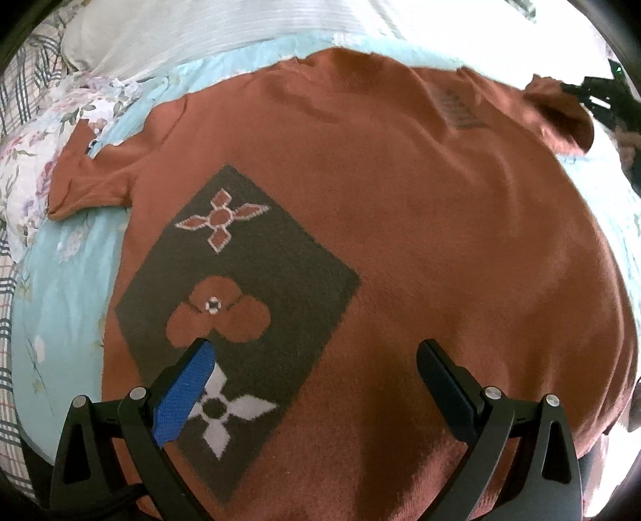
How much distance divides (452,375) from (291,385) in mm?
69

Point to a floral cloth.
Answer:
(36, 160)

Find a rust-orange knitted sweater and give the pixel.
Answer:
(421, 225)

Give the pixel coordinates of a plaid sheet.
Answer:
[8, 321]

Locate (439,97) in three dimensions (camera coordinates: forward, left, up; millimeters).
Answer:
(249, -170, 236)

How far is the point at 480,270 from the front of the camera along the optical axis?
12.4cm

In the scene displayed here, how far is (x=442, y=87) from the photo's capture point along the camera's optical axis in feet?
0.85

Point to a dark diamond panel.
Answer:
(248, 297)

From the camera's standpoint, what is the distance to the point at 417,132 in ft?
0.55

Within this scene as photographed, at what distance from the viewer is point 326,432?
0.310ft

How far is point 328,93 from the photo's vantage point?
8.49 inches

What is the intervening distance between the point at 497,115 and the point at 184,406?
426mm

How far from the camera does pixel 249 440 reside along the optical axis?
0.09 metres

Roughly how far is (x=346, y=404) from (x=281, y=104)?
0.838ft

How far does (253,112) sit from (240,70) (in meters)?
0.24

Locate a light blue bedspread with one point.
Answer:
(68, 289)

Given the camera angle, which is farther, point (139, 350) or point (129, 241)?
point (129, 241)

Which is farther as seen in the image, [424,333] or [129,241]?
[129,241]

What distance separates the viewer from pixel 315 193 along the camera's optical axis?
5.58 inches

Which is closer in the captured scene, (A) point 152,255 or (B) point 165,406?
(B) point 165,406

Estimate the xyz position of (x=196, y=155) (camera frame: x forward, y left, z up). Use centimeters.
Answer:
(18.3, 10.4, 10.0)

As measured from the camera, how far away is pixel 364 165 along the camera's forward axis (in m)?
0.15
